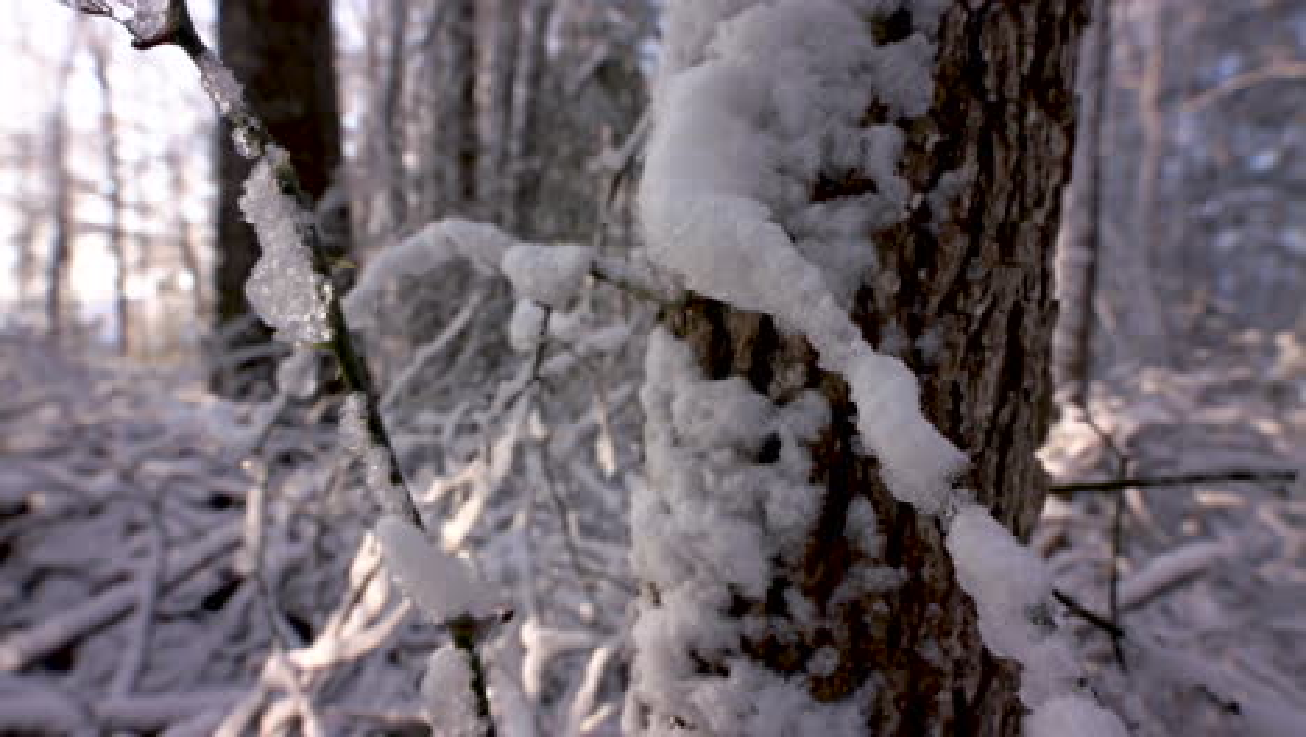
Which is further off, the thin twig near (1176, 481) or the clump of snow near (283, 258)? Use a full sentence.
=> Between the thin twig near (1176, 481) and the clump of snow near (283, 258), the more distant from the lens is the thin twig.
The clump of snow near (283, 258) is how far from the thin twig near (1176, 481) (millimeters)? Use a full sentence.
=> Going straight from the thin twig near (1176, 481) to the clump of snow near (283, 258) covers 482 millimeters.
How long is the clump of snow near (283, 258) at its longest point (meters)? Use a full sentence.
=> The span of the clump of snow near (283, 258) along its longest direction is 0.07 meters.
